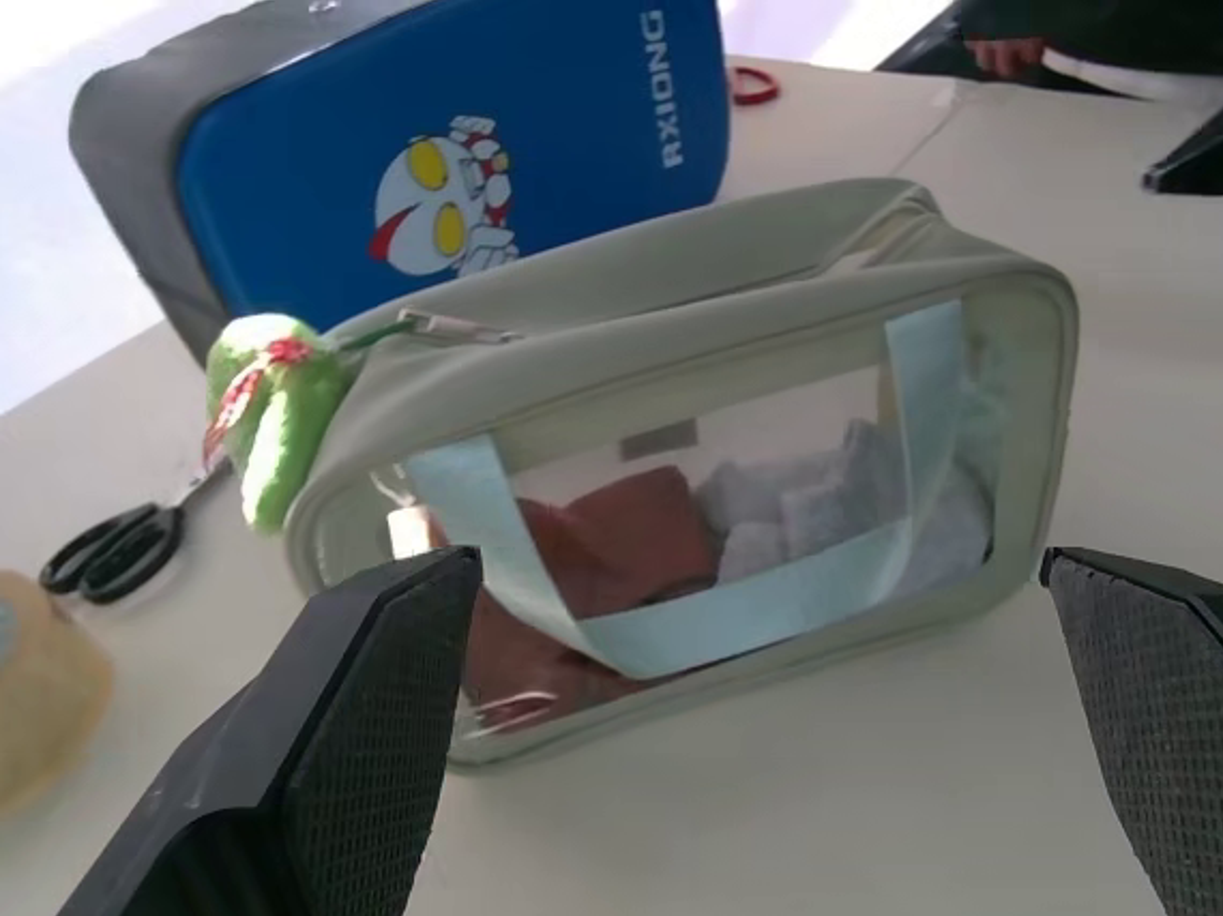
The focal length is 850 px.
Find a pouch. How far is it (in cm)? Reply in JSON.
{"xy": [593, 427], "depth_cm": 24.4}
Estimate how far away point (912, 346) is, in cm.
25.0
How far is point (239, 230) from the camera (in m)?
0.360
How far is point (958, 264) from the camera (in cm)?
24.8
